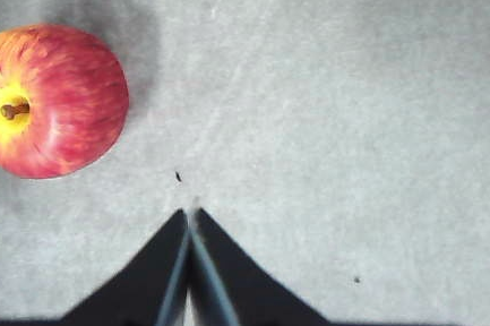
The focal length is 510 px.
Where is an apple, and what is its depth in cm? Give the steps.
Pixel: (46, 100)
Edge pixels: (26, 26), (66, 174)
Size in the image = sqrt((66 - 26)^2 + (174 - 26)^2) = 153 px
Real size: about 7.1 cm
Distance = focal length * real size / size in the image = 510 * 7.1 / 153 = 23.7 cm
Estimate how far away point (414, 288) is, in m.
0.249
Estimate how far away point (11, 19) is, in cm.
29.9
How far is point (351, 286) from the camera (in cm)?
25.8
